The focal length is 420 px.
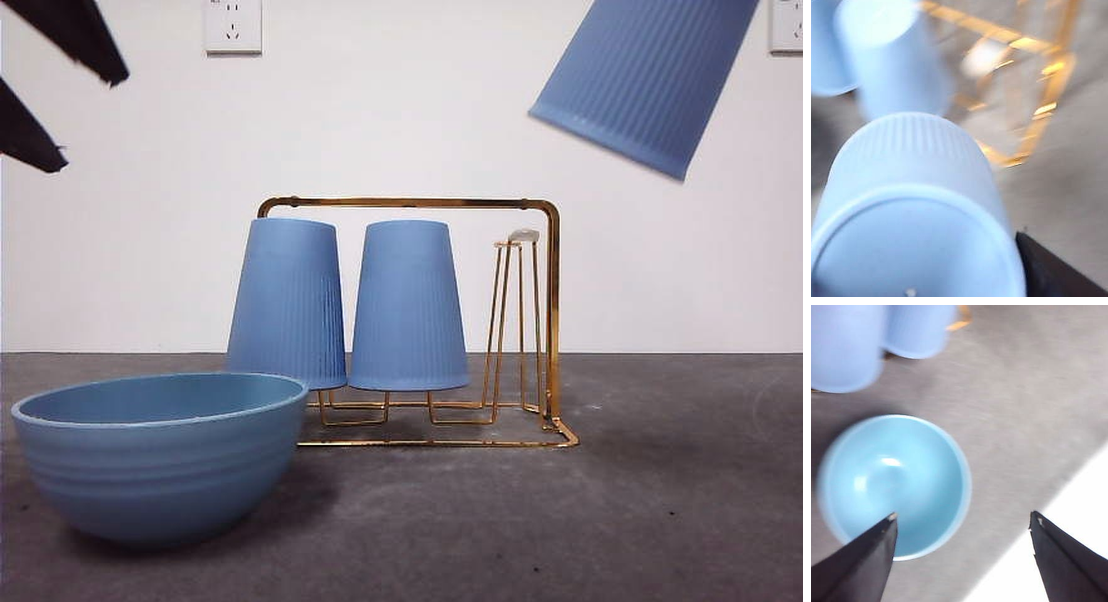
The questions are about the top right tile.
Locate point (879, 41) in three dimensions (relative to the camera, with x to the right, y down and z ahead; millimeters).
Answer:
(-53, -72, 276)

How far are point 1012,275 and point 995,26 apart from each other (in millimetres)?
381

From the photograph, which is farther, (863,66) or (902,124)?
(863,66)

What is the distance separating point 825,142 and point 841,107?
0.04 metres

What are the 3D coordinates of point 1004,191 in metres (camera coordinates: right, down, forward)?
(0.040, 0.039, 0.384)

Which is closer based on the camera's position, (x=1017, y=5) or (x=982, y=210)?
(x=982, y=210)

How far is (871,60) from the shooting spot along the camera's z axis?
0.28 metres

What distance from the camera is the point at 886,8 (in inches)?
11.28

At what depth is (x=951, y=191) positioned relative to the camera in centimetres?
9.6

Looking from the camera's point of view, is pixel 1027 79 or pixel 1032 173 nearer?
pixel 1032 173

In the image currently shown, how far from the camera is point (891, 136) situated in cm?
12.2

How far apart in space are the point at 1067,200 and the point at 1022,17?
0.649 ft

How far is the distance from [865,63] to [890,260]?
0.22 meters

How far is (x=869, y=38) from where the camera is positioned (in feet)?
0.91

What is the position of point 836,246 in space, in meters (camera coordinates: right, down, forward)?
(-0.028, 0.023, 0.095)

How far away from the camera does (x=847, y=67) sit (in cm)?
36.1

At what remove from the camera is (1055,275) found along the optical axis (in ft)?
0.32

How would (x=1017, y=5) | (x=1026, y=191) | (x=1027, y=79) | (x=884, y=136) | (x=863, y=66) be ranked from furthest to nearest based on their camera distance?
(x=1017, y=5) > (x=1027, y=79) > (x=1026, y=191) > (x=863, y=66) > (x=884, y=136)

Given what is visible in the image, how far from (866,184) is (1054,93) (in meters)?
0.34

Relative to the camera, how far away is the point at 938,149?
117 millimetres

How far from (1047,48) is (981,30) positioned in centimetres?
7.0

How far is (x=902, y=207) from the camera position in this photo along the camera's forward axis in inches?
3.73

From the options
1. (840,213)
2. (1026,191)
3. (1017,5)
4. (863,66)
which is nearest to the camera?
(840,213)
